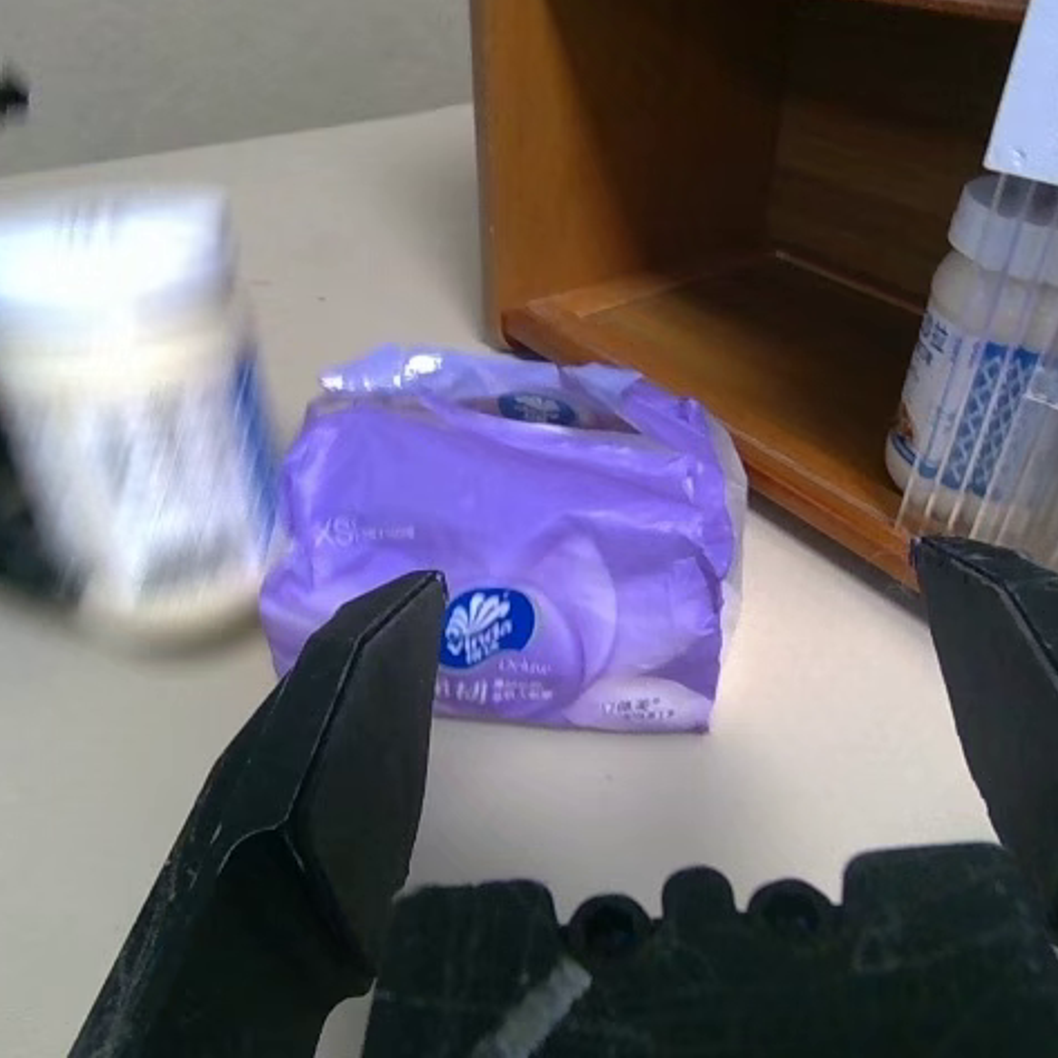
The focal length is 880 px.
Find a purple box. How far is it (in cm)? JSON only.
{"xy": [511, 555], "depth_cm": 18.6}
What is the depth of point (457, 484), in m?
0.19
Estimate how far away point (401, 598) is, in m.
0.10
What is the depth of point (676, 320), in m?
0.36
